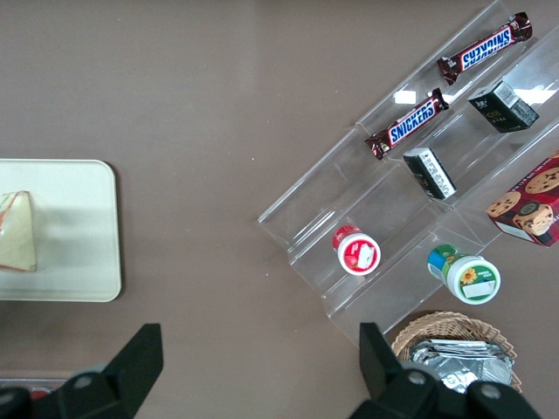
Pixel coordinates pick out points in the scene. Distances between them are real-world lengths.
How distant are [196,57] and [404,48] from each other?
0.338m

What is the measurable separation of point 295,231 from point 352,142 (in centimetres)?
18.0

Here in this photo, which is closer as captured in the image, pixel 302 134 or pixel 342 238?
pixel 342 238

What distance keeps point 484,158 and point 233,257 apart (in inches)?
17.96

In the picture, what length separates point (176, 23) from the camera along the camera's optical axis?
0.563m

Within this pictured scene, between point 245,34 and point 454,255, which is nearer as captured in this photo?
point 454,255

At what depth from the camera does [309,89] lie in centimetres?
57.4

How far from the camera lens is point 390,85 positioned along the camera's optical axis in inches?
22.44

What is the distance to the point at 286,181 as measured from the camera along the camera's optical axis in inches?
23.51

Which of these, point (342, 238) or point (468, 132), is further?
point (468, 132)

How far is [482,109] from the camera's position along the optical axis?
0.480 meters

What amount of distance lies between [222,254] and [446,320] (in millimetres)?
408

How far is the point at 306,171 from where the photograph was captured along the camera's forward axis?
1.948ft

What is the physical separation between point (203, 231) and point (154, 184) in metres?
0.117

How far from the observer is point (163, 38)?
567 millimetres

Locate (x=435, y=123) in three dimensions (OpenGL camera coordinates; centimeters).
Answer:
(24.4, 13.5, -56.4)

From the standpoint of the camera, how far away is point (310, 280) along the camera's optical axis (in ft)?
1.978

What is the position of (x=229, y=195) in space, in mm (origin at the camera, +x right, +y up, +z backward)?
(-97, 19, -603)

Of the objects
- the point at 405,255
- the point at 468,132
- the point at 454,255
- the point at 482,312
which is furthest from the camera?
the point at 482,312

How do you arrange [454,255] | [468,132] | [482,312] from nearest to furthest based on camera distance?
[454,255] < [468,132] < [482,312]

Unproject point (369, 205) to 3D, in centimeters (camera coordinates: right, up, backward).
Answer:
(14.6, 0.2, -59.6)

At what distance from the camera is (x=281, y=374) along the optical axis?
0.652 meters

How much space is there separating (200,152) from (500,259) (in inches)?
21.75
